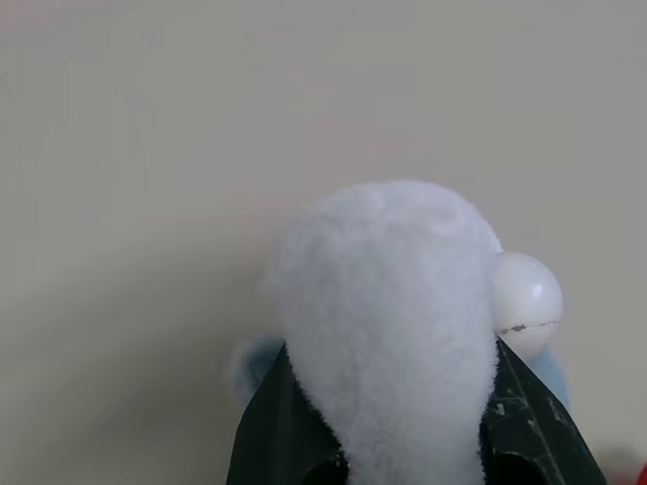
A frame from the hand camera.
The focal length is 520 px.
Depth of pixel [486, 431] from the viewer in cm? Digits only. -> 6.0
Which is further off, pixel [402, 403] or pixel [544, 325]? -> pixel [544, 325]
how far away is pixel [527, 275] from the camera in this shot
Use cm. Digits only. -> 9.2
Give the depth of pixel [371, 438] relative to the camera. Use cm. Digits only. -> 6.1
Let me know the depth of pixel [327, 399]. Use cm. Digits only. -> 6.5
